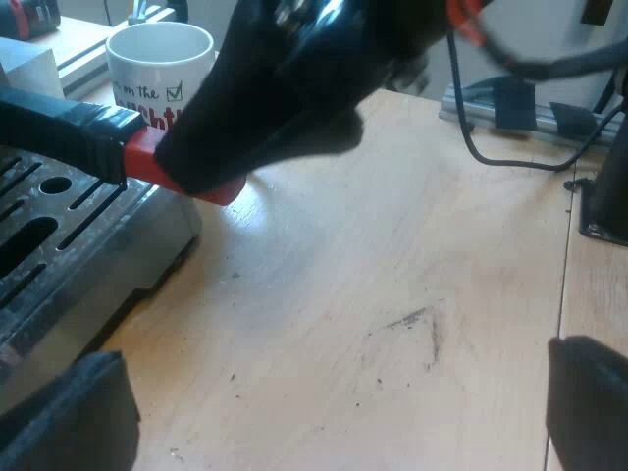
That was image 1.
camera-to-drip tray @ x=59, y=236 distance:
14 inches
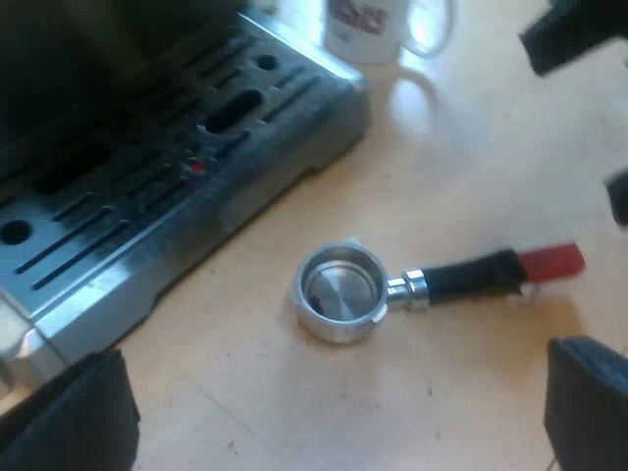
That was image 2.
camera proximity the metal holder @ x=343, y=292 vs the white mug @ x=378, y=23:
The metal holder
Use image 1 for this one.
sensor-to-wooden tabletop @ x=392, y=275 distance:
17 inches
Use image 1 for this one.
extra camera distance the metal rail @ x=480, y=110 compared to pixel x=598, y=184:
4 inches
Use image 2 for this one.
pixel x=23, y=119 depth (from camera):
15 inches
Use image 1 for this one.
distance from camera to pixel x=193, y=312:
15 inches
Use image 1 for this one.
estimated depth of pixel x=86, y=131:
10 inches
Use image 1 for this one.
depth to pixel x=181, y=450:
12 inches
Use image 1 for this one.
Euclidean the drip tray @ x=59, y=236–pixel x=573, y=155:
17 inches
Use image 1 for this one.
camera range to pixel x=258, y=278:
16 inches
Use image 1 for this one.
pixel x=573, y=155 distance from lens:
21 inches
